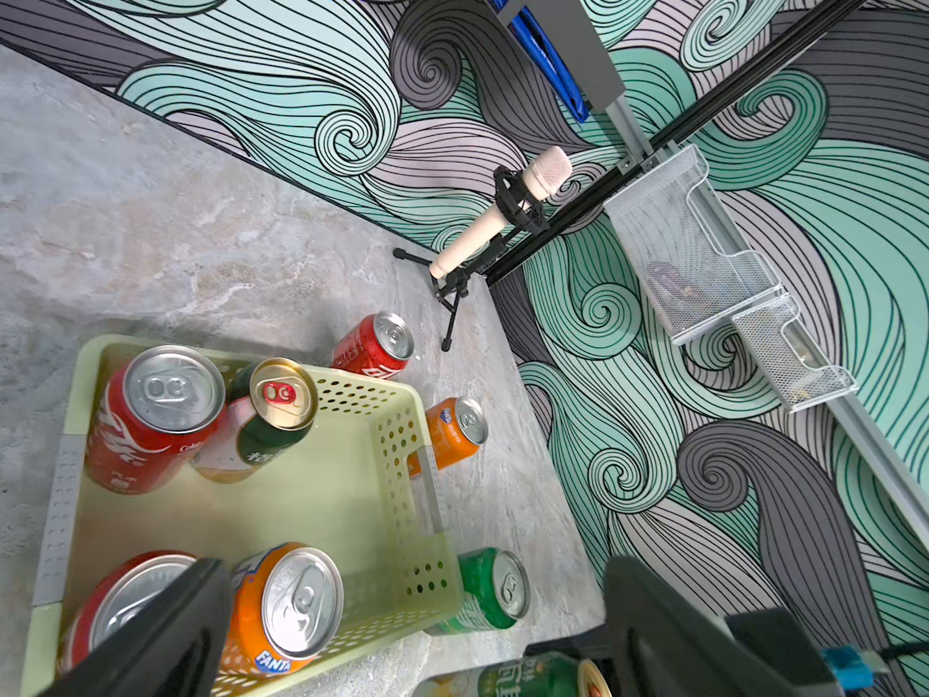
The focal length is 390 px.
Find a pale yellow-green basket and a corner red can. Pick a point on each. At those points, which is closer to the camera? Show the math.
Pale yellow-green basket: pixel (335, 497), depth: about 40.2 cm
Corner red can: pixel (161, 405), depth: about 22.5 cm
Comparison: 22.5 < 40.2
Closer to the camera: corner red can
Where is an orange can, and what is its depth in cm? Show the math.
Pixel: (455, 417)
Edge pixels: (430, 437), (486, 423)
Size in the image = sqrt((486 - 430)^2 + (437 - 423)^2) = 58 px
Real size: about 6.6 cm
Distance = focal length * real size / size in the image = 390 * 6.6 / 58 = 44.4 cm
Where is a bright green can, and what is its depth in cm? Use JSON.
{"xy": [494, 577], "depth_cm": 34.9}
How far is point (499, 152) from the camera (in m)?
0.693
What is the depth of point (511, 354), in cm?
83.6
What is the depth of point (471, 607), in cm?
35.0
